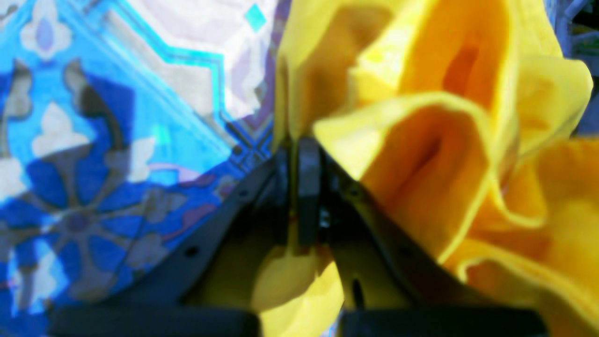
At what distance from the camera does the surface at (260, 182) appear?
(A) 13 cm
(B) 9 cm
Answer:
(B)
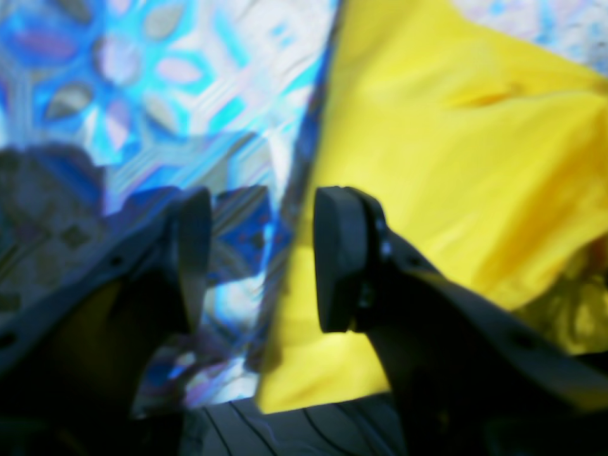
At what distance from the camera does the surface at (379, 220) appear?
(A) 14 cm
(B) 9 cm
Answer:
(B)
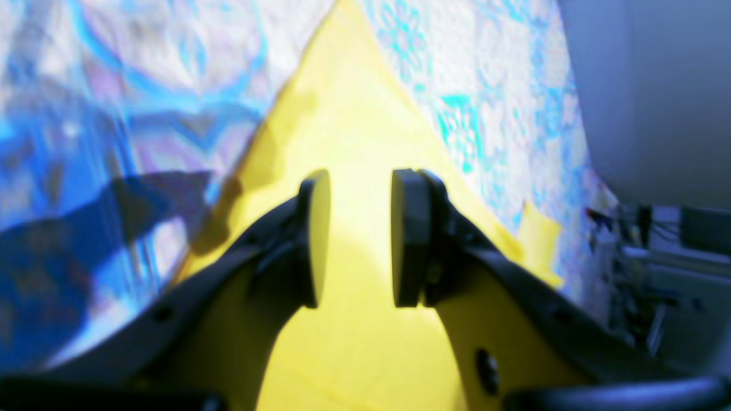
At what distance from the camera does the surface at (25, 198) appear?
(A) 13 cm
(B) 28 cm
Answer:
(A)
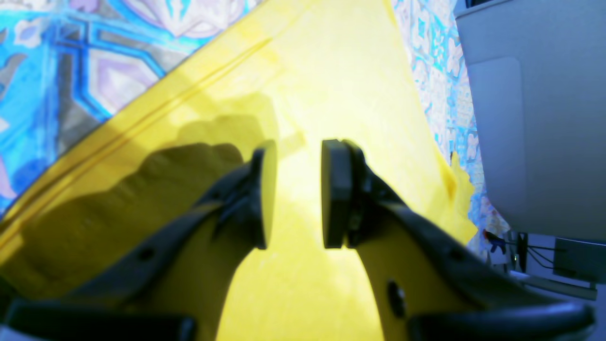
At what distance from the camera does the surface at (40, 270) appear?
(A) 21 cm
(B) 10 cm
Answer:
(B)
